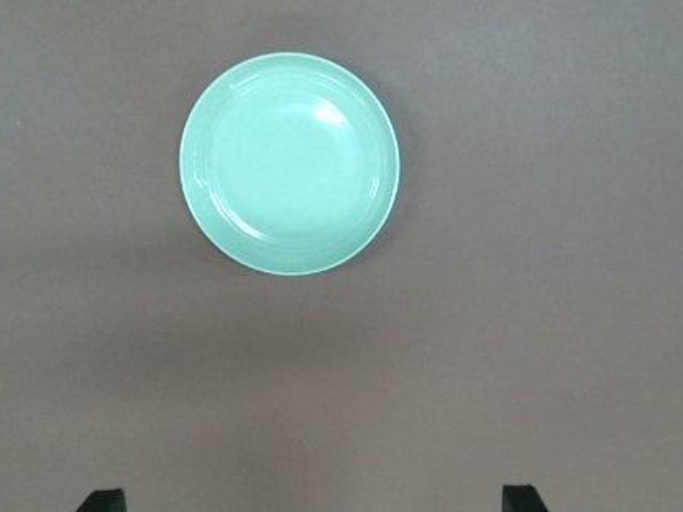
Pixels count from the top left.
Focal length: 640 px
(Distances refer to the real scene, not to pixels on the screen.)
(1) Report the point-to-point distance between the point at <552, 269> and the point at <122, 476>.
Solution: 489 mm
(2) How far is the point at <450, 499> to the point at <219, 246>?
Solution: 352 mm
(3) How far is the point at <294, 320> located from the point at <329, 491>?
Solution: 188 mm
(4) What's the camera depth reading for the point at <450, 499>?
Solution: 653 mm
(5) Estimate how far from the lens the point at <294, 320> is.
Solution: 625 mm
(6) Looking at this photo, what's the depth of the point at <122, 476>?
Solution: 668 mm
